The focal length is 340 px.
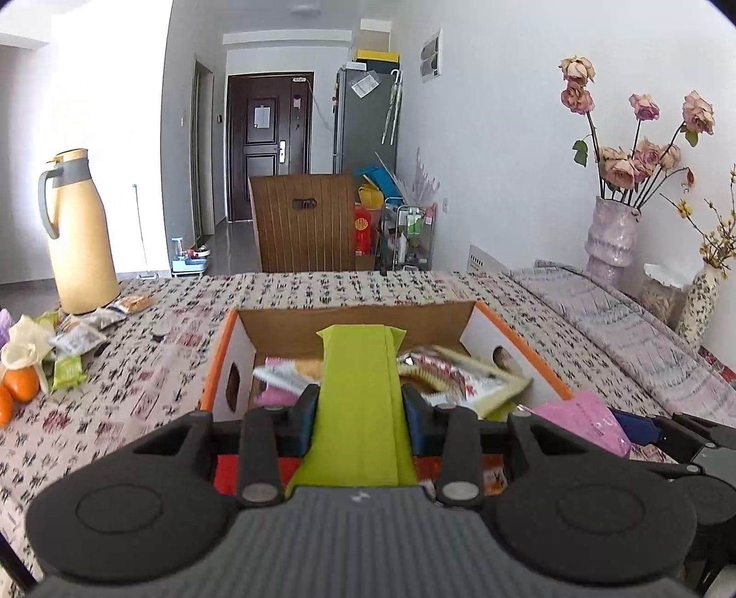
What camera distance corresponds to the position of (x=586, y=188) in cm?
86.3

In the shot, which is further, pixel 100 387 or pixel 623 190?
pixel 623 190

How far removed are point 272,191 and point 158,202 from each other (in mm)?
1802

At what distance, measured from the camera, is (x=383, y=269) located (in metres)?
2.278

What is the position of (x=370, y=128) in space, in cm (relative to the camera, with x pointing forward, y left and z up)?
(278.1, -7.6, 160.1)

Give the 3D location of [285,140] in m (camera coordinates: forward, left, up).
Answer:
(4.227, 1.039, 2.290)

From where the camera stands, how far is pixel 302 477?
92 millimetres

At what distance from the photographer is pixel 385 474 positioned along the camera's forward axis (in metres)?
0.091

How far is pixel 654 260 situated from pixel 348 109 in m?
2.761

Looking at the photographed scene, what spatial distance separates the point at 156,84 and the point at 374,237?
2101mm

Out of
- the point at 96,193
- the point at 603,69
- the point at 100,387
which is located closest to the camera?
the point at 100,387

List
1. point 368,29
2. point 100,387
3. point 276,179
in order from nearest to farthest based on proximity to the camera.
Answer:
point 100,387
point 276,179
point 368,29

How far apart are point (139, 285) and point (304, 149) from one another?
4270 mm

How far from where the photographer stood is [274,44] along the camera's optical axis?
11.296ft

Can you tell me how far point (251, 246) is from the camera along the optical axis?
3396mm

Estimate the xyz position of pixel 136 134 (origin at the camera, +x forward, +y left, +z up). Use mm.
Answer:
(2004, 1750, 1350)

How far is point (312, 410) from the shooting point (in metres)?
0.113

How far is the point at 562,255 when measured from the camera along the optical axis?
101.6 centimetres

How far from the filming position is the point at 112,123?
1.894m

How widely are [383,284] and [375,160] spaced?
258.2 cm

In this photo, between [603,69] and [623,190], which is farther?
[603,69]

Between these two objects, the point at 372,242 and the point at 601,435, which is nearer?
the point at 601,435

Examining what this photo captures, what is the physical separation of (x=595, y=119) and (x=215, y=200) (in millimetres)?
3991
